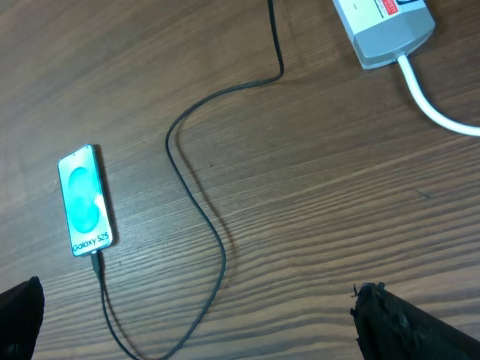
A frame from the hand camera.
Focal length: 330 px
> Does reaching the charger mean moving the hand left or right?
right
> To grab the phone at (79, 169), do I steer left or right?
left
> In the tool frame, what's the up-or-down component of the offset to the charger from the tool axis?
0.077 metres up
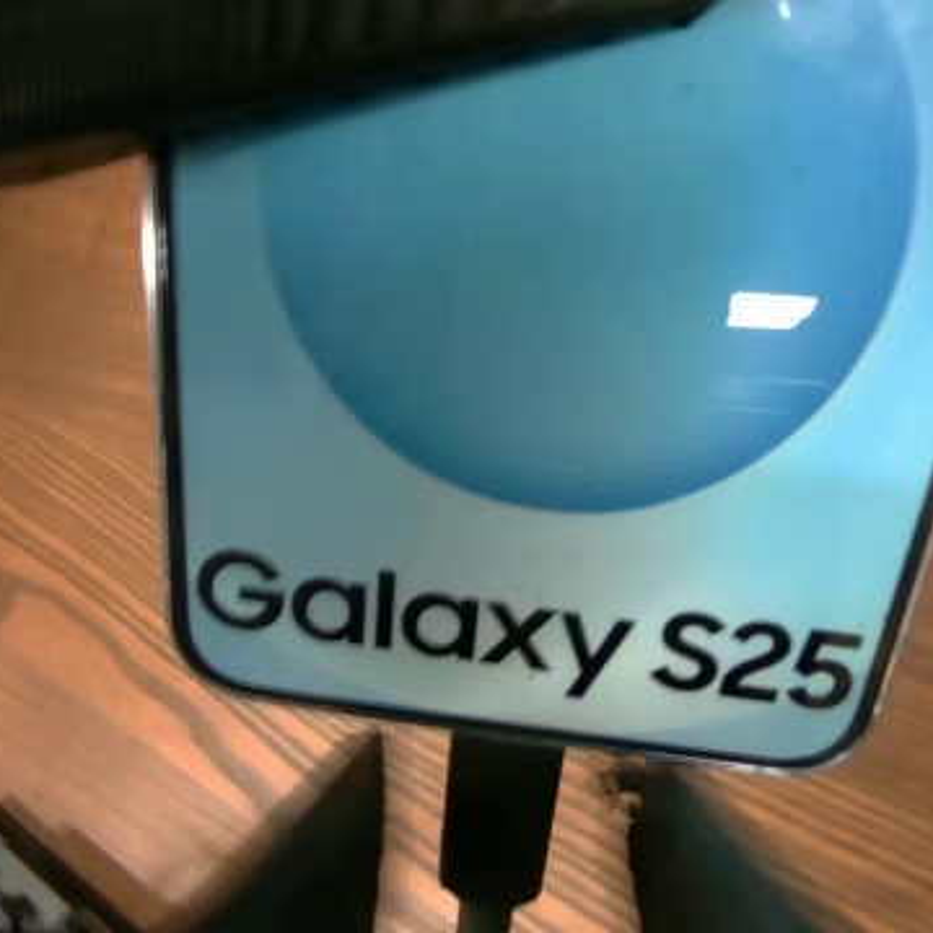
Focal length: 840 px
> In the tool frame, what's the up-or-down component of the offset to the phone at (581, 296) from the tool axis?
0.056 metres up
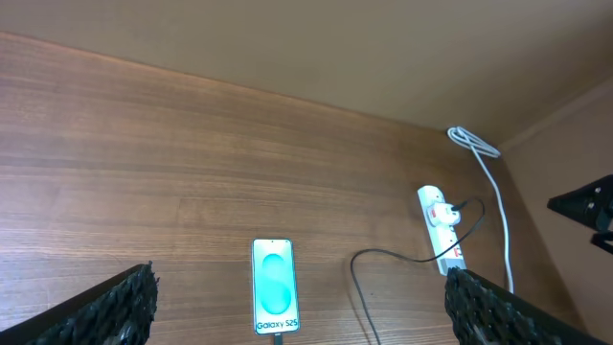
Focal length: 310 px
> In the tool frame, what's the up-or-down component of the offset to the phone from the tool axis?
0.315 metres down
